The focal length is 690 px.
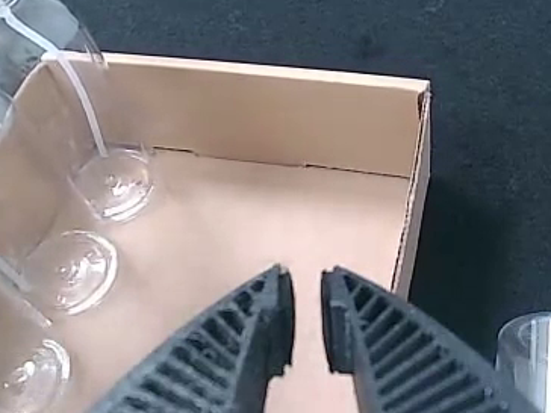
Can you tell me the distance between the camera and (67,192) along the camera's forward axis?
317 millimetres

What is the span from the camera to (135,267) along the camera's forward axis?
30.0 cm

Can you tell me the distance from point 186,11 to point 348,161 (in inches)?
5.30

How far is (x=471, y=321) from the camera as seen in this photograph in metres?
0.243

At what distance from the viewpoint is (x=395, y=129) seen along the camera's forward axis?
0.271 meters

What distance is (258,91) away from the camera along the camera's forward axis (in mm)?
278

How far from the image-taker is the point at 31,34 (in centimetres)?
23.6

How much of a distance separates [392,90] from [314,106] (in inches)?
1.47

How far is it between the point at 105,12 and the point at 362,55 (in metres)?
0.152

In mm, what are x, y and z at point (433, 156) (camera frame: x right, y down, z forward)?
(67, -21, 284)

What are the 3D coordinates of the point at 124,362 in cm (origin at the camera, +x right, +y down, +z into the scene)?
(-5.7, 6.0, 27.6)

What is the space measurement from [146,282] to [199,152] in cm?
6.8

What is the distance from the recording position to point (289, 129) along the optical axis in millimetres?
294

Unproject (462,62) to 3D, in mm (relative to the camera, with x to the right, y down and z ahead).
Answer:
(86, -66, 308)

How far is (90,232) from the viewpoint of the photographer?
31.1 centimetres

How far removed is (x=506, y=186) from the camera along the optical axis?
0.877 feet

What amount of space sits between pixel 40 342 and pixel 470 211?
0.584ft

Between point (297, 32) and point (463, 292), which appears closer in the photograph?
point (463, 292)
